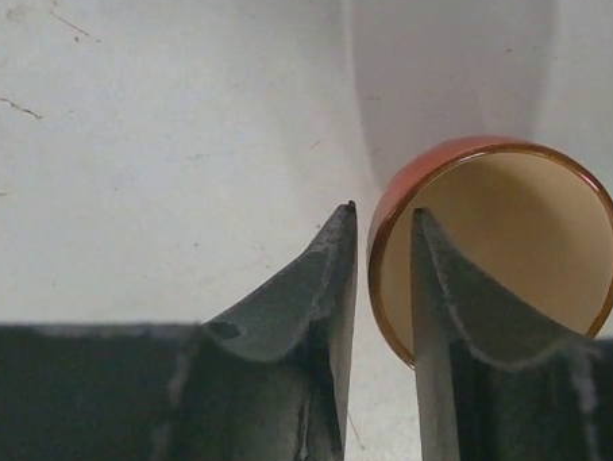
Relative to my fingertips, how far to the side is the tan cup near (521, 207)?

3.6 centimeters right.

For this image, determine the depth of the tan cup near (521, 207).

15.2 centimeters.

